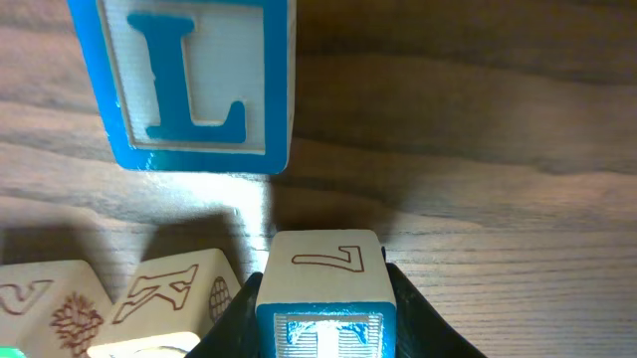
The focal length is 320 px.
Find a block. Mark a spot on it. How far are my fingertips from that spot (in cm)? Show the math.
Where the fingertips would meet: at (314, 295), depth ≈ 9.5 cm
Block: at (325, 302), depth ≈ 7.1 cm
Ahead = object depth − fingertip depth = 7.1 − 9.5 = -2.4 cm
Right of the fingertips ≈ 0.3 cm
Down from the fingertips ≈ -0.7 cm
Straight-line distance = √(ahead² + right² + down²) = √((-2.4)² + 0.3² + (-0.7)²) = 2.5 cm
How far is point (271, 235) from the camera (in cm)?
10.2
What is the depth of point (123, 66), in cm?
4.7
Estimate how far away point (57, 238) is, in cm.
10.1
